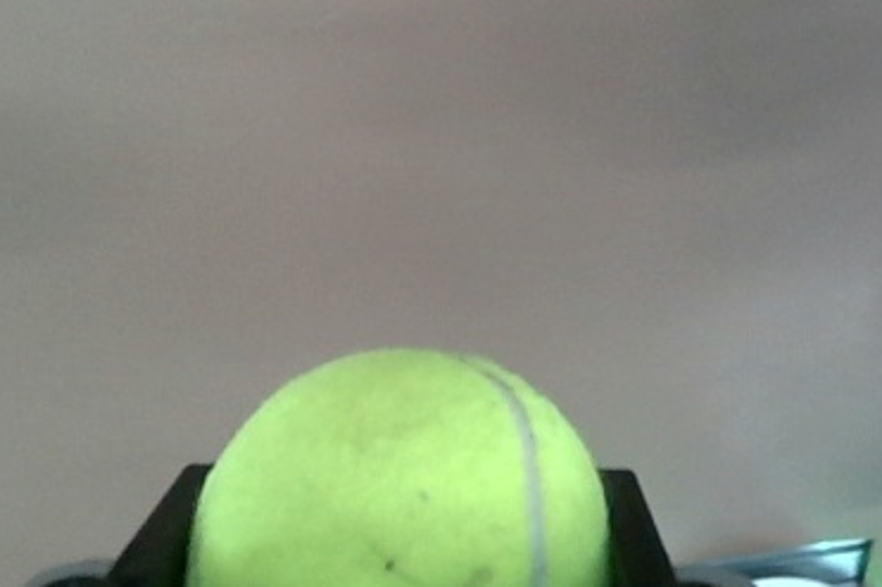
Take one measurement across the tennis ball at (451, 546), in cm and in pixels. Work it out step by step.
True size ≈ 5.8 cm
Edges: (191, 546), (607, 546)
Size in pixels = 607 − 191 = 416 px
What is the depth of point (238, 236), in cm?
38.9
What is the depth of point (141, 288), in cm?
39.8
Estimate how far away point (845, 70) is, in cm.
38.0
